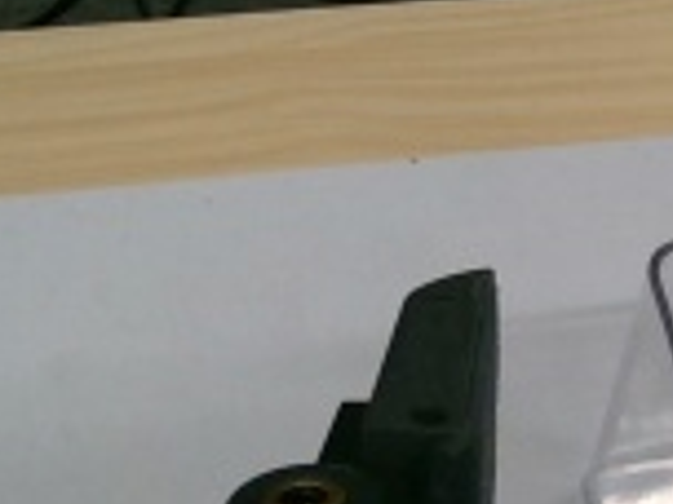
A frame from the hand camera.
Pick the farther one: the point at (166, 117) or the point at (418, 205). point at (166, 117)
Q: distance between the point at (630, 466) and the point at (99, 201)? [cm] Roughly is fine. Leave out the unit. 18
I want to know how far the point at (99, 201) is from the camera. [cm] Roughly is fine. Leave out the unit. 32
Tell me which of the point at (630, 466) and the point at (400, 444) is more distant from the lens. point at (630, 466)
